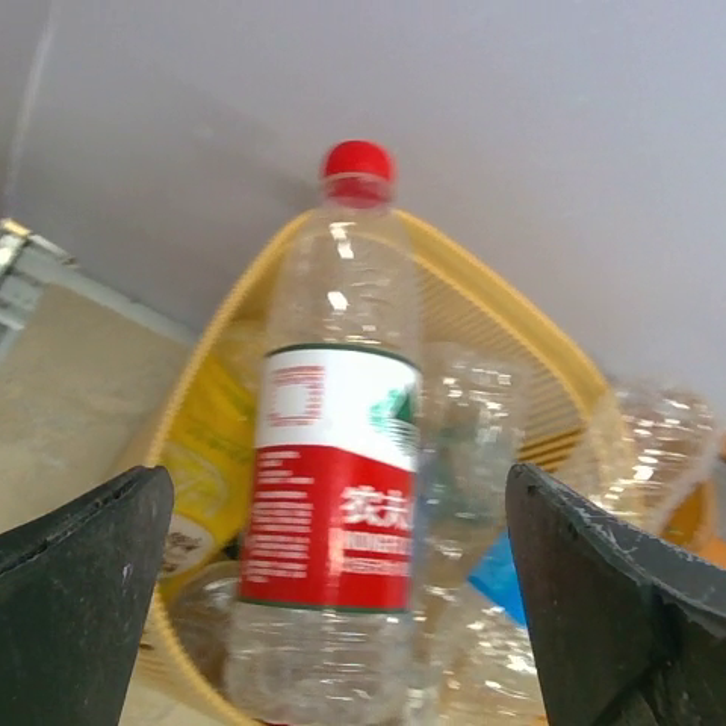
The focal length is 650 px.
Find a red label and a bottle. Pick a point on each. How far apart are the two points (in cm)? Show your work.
Red label: pixel (325, 545), depth: about 21.6 cm
Bottle: pixel (318, 646), depth: about 21.1 cm
Difference across the image: about 3.2 cm
Depth difference = 21.6 - 21.1 = 0.5 cm
Straight-line distance = sqrt(difference across the image^2 + depth difference^2) = sqrt(3.2^2 + 0.5^2) = 3.2 cm
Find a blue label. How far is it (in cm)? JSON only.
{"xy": [490, 578], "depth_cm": 30.8}
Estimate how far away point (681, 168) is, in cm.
33.6
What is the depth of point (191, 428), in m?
0.29
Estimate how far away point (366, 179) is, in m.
0.28
